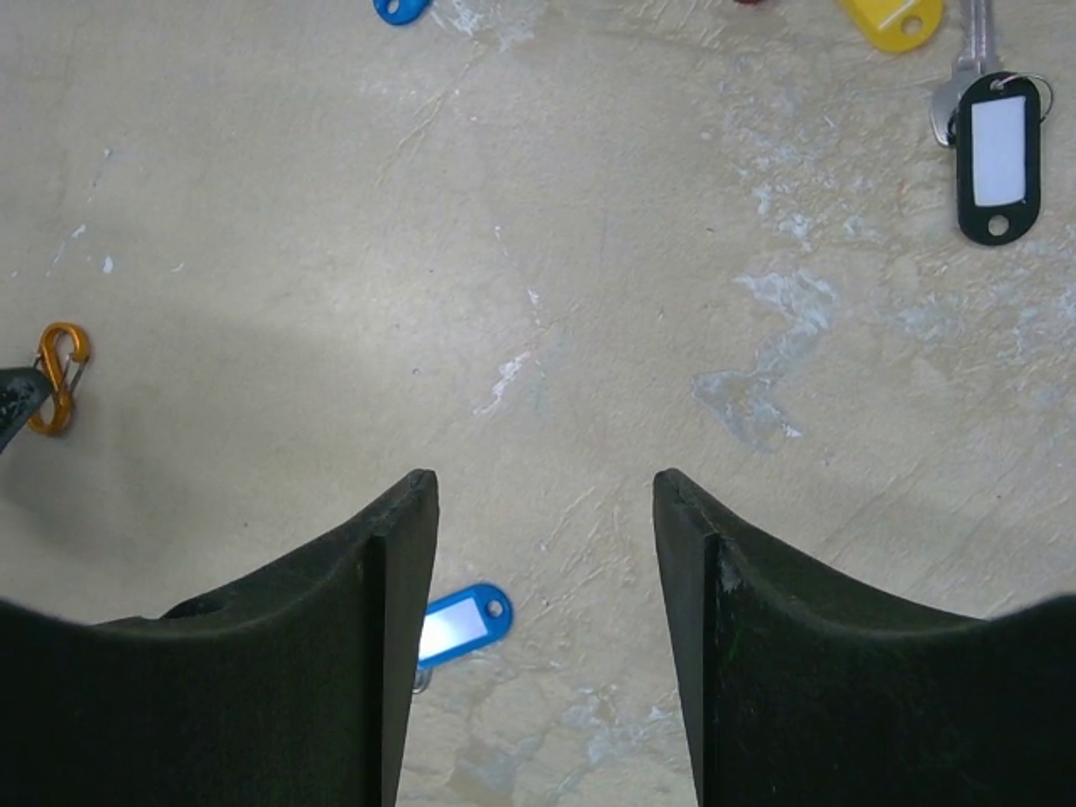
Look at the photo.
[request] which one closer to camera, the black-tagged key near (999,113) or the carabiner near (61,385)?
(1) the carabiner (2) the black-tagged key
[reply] 2
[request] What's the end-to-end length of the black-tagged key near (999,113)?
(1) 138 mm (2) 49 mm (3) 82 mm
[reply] 2
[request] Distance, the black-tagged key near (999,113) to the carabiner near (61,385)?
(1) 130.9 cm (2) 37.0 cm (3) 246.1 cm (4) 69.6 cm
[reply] 2
